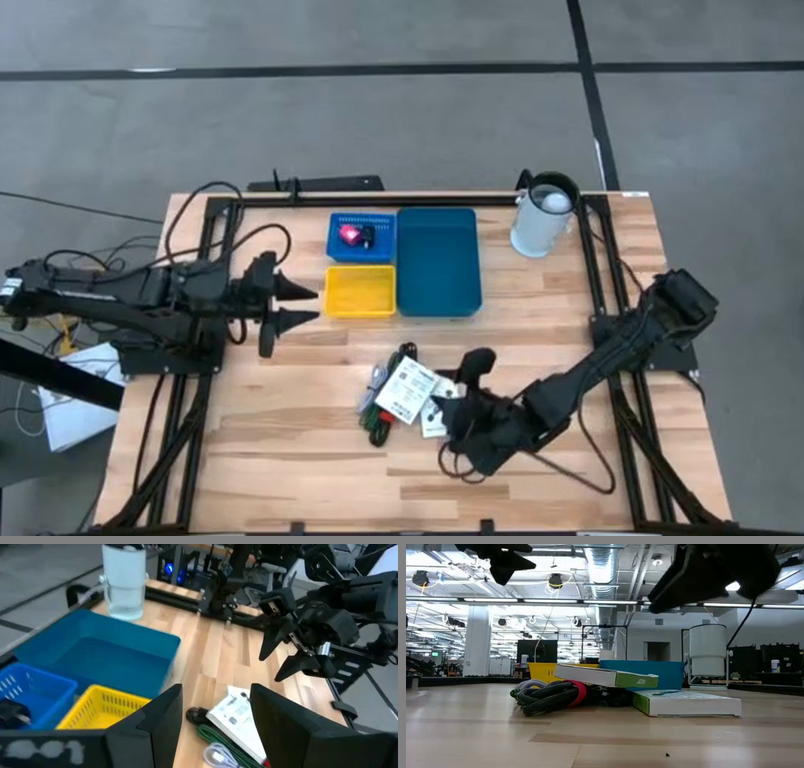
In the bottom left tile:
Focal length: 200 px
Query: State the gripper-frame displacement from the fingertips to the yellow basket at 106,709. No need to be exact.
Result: Head 173 mm left, 146 mm down and 198 mm forward.
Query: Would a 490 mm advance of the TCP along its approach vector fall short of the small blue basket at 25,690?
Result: Nope
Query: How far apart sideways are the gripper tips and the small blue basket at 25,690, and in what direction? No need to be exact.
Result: It's 316 mm left.
